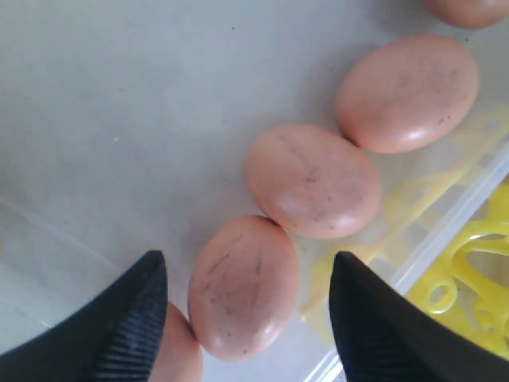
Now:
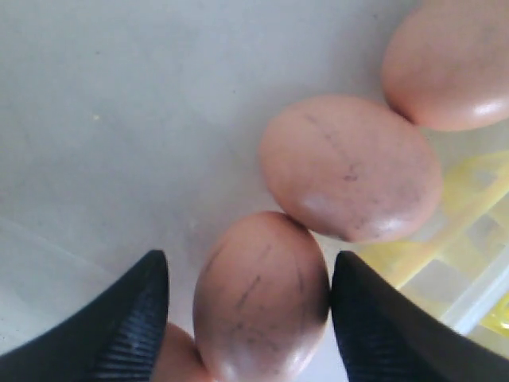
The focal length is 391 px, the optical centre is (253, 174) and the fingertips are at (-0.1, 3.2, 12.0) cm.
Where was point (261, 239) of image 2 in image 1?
[246, 236]
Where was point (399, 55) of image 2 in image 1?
[346, 96]
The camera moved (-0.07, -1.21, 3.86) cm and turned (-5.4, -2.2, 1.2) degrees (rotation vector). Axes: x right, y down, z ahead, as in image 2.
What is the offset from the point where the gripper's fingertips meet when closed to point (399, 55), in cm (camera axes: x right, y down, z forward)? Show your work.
Same point in image 1: (346, 96)
Lens distortion: small
With the camera's turn undone = (346, 96) rotated by (5.4, 2.2, -1.2) degrees = (362, 54)
Parallax in x = 362 - 399 = -37 px
Pixels from centre = 362 - 253 = 109 px
Depth = (focal length * move right - pixels from centre * move ahead) / parallax = (391 * (-0.07) - 109 * 3.86) / (-37) = (-27.37 - 420.74) / (-37) = -448.11 / (-37) = 12.1 cm
Right of the camera = (x - centre x) * depth / focal length = (399 - 253) * 12.1 / 391 = 4.5 cm
Down from the camera = (y - centre y) * depth / focal length = (55 - 174) * 12.1 / 391 = -3.7 cm
Offset = (right, down, depth) - fingertips = (4.5, -3.7, 12.1) - (-0.1, 3.2, 12.0) = (4.6, -6.9, 0.1) cm
Would closing now pinch that exact spot? no
